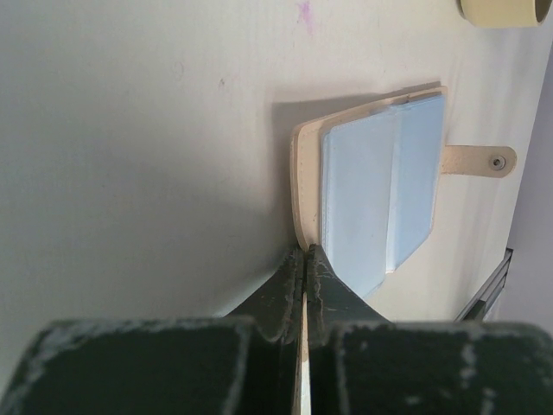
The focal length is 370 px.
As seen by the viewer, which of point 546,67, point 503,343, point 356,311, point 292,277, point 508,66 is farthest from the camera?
point 546,67

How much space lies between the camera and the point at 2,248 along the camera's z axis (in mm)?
80

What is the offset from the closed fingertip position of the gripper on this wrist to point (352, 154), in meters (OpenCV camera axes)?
(0.020, -0.040, 0.004)

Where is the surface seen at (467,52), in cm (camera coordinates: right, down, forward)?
(13.5, -11.0, 25.2)

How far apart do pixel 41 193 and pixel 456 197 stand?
307 mm

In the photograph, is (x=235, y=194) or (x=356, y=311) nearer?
(x=356, y=311)

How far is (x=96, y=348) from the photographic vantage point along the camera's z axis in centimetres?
3.4

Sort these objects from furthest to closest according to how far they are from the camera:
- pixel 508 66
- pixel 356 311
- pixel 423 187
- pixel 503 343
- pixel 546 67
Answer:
pixel 546 67 > pixel 508 66 > pixel 423 187 > pixel 356 311 > pixel 503 343

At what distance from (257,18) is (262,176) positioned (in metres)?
0.050

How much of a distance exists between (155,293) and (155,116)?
49 millimetres

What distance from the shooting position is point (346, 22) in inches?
5.72

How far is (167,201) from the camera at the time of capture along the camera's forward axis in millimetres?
105

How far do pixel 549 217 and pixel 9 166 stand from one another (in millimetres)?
736

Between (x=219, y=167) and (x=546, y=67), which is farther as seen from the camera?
(x=546, y=67)

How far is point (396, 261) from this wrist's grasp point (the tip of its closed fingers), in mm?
83

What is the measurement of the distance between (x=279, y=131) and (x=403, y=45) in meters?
0.099

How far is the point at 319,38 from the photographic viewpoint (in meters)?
0.136

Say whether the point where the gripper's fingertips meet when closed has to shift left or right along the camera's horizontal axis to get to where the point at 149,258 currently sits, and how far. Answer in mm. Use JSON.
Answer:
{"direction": "left", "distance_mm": 46}

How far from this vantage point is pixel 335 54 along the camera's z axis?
145mm

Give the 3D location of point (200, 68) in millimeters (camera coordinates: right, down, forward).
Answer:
(-21, -38, 104)

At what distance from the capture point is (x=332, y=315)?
3.14 inches

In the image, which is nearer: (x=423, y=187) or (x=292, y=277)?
(x=292, y=277)

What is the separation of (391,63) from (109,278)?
0.156 m

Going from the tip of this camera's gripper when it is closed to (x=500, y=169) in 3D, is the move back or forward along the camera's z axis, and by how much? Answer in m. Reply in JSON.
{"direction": "forward", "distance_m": 0.075}

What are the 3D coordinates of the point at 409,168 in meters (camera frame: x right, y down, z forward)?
(0.072, -0.021, 0.195)

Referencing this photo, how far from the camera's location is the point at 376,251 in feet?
0.613

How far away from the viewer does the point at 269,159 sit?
13.1 cm
